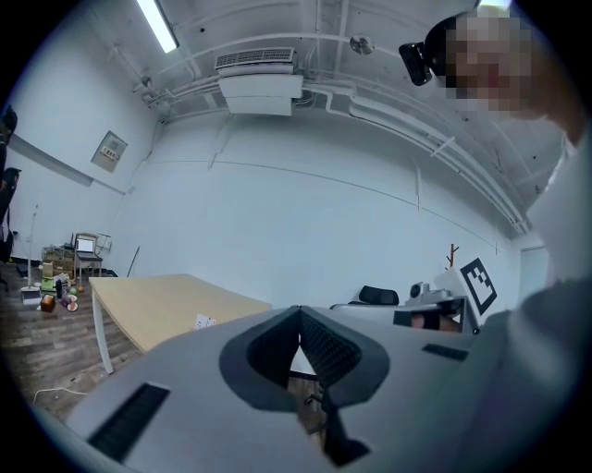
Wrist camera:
Which is the more distant of the spot at column 245, row 130 and the spot at column 271, row 227? -> The spot at column 245, row 130
is the spot at column 386, row 263 behind the spot at column 356, row 136 depth-wise -> No
I want to know how far the spot at column 376, row 211 is from the spot at column 386, row 263. A rough figure will do. -> 56 centimeters
